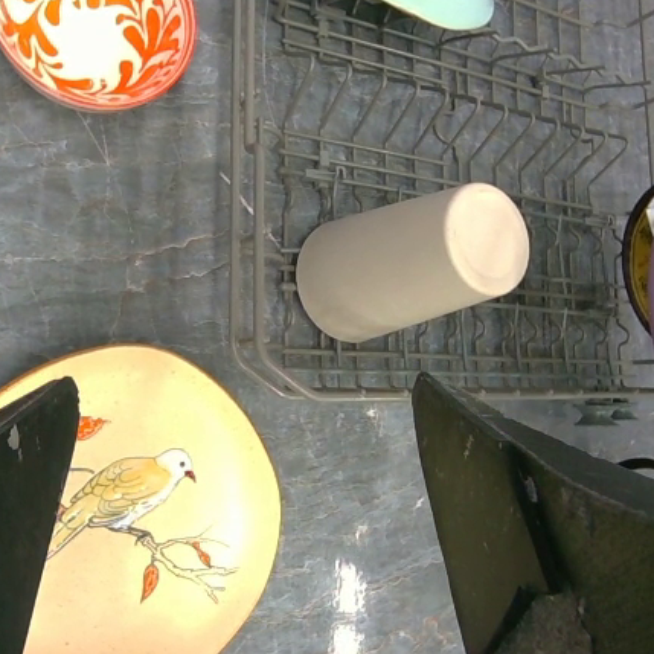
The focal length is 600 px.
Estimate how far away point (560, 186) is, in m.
0.544
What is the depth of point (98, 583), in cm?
34.1
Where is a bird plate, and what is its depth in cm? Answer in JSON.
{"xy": [166, 534], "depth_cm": 35.9}
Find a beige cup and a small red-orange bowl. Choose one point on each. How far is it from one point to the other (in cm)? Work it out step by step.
Beige cup: pixel (400, 266), depth ≈ 32.5 cm
Small red-orange bowl: pixel (92, 22), depth ≈ 36.5 cm
Difference across the image ≈ 23.6 cm
Depth difference = 36.5 - 32.5 = 4.0 cm
Straight-line distance = √(difference across the image² + depth difference²) = √(23.6² + 4.0²) = 23.9 cm
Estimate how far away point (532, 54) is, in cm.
52.6
